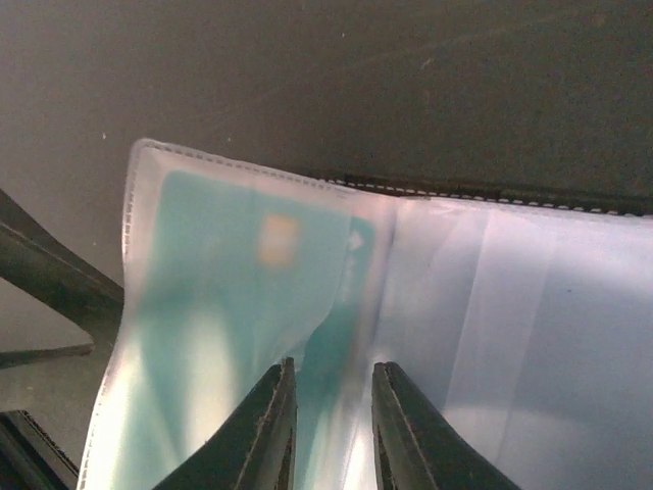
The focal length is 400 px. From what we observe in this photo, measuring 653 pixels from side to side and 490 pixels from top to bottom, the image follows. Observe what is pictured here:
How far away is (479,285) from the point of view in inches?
3.49

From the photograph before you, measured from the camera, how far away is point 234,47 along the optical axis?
5.77 inches

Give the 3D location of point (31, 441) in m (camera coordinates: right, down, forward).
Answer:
(-0.138, 0.093, 0.188)

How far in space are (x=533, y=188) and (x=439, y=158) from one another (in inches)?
0.94

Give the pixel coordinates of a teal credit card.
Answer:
(235, 306)

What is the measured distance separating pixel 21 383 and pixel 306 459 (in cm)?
6.9

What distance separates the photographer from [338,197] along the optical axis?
0.11 metres

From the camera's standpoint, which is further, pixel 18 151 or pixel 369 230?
pixel 18 151

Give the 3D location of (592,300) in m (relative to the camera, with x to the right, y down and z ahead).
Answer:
(0.057, 0.012, 0.084)

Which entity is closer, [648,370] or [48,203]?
[648,370]

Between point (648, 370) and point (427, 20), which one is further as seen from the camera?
point (427, 20)

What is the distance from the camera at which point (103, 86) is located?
0.613 ft

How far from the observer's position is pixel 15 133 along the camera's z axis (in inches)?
8.89

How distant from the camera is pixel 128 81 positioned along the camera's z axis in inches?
6.98

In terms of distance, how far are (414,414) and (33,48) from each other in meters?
0.28

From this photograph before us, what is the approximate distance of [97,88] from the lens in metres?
0.19

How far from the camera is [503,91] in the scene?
0.323ft

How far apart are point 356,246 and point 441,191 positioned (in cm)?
2.6
